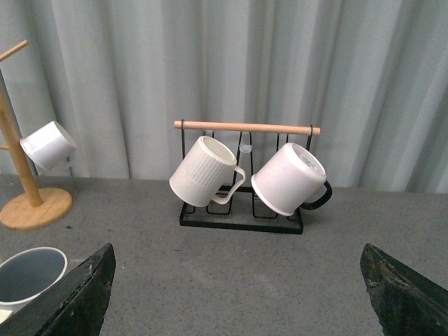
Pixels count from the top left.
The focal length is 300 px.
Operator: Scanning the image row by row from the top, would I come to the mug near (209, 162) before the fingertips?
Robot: yes
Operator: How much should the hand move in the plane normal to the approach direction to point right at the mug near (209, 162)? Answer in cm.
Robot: left 0.6 centimeters, then down 13.6 centimeters
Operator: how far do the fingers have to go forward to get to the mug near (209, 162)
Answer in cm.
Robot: roughly 34.8 centimeters
